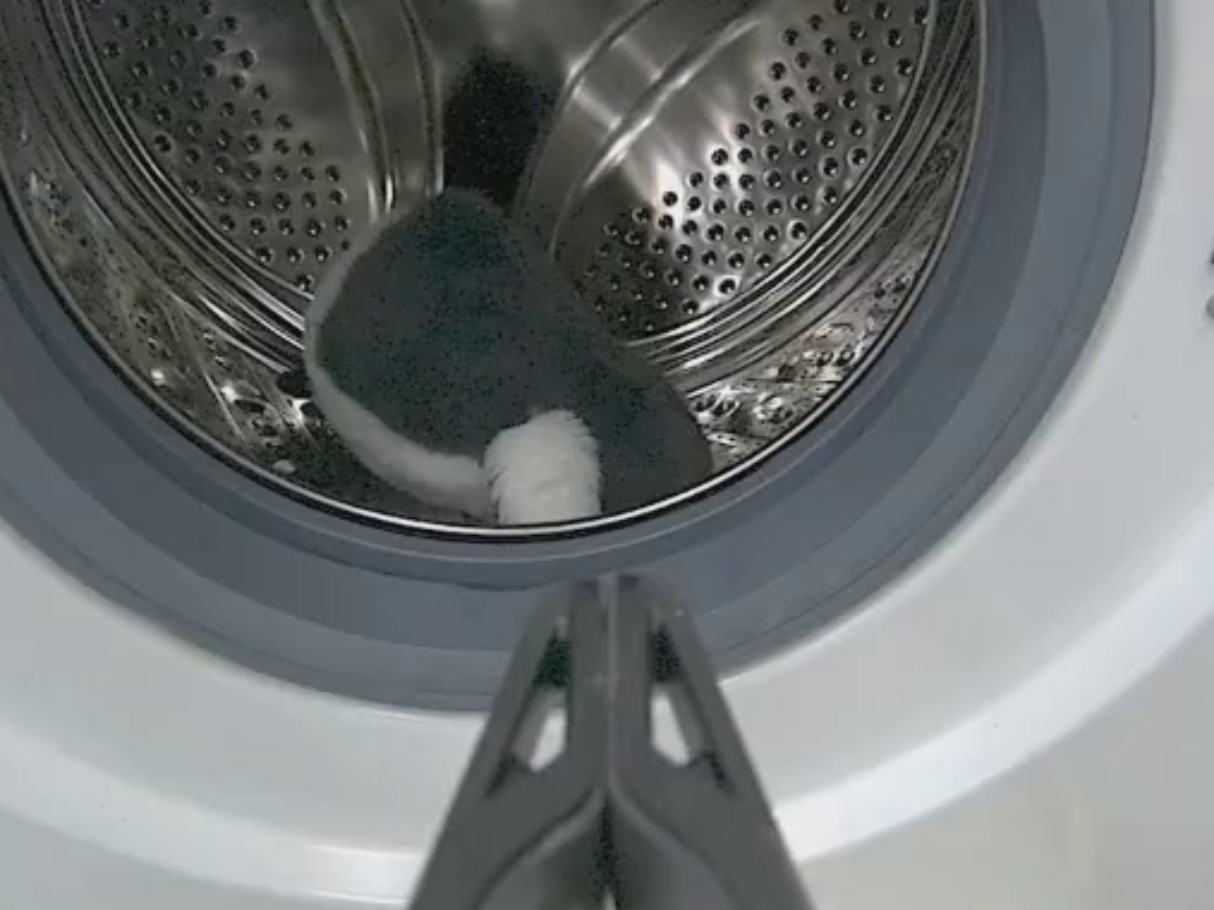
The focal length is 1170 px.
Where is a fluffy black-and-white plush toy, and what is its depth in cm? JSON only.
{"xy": [492, 401], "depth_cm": 53.6}
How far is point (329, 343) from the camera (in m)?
0.537
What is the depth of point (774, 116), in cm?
67.0
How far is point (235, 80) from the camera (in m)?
0.613
